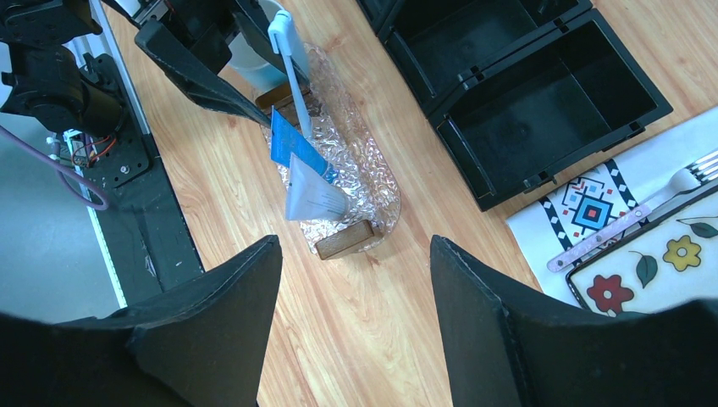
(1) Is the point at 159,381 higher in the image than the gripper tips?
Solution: Nope.
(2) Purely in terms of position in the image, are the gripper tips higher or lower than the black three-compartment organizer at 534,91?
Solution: In the image, the gripper tips appear lower than the black three-compartment organizer at 534,91.
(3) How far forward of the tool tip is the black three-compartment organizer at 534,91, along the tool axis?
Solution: It's 28.3 centimeters.
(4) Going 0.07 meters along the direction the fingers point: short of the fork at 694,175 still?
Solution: Yep
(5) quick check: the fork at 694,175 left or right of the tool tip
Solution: Right, judging by the image.
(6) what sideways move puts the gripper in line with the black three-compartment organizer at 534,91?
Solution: 21.2 centimeters right, approximately.
